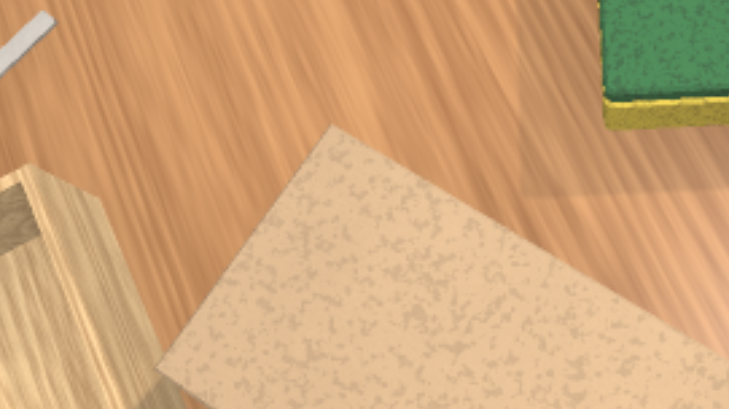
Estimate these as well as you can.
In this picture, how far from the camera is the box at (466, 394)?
5.6 inches.
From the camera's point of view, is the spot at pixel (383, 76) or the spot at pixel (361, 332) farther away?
The spot at pixel (383, 76).
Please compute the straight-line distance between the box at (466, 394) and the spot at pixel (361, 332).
1.0 inches.
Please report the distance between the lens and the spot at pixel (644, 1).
7.4 inches.
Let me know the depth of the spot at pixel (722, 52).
7.0 inches.
